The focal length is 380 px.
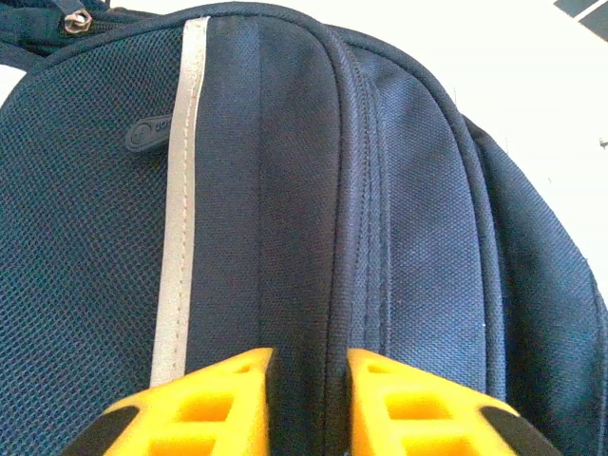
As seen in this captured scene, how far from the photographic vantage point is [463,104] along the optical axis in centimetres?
48.8

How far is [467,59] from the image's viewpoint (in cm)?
47.8

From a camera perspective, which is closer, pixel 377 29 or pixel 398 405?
pixel 398 405

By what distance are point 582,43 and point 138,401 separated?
2.007ft

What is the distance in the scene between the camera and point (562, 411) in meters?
0.142

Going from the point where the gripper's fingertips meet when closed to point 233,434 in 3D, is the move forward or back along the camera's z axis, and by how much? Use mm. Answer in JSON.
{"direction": "back", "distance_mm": 37}

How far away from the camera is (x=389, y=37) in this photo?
43.6 cm

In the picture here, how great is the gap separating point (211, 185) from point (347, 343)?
0.188 feet

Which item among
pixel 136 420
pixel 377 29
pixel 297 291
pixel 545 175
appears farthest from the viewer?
pixel 545 175

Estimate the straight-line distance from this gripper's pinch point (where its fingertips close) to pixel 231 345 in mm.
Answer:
21

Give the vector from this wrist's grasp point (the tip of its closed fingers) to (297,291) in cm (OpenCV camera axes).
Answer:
(-0.3, -1.9, 0.0)

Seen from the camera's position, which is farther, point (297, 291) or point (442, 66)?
point (442, 66)

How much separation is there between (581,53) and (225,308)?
596 millimetres

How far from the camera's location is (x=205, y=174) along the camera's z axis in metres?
0.108

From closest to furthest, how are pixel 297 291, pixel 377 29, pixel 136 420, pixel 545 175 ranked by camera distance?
1. pixel 136 420
2. pixel 297 291
3. pixel 377 29
4. pixel 545 175

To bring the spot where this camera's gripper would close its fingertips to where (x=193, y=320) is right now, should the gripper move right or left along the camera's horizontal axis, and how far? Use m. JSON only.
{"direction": "left", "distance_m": 0.030}

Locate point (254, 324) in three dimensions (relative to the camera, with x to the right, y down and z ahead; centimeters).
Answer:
(-1.3, 2.5, 9.9)

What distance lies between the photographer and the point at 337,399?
3.16 inches

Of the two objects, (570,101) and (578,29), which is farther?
(570,101)

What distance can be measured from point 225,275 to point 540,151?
2.009ft

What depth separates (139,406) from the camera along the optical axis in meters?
0.064

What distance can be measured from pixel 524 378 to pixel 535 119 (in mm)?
554

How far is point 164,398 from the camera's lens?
2.63 inches

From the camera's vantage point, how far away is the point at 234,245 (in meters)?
0.103

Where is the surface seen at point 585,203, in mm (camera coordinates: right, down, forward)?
(459, -43, 602)

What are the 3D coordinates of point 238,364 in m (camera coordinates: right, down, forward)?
(-0.014, 0.029, 0.081)

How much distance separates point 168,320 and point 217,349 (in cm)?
1.5
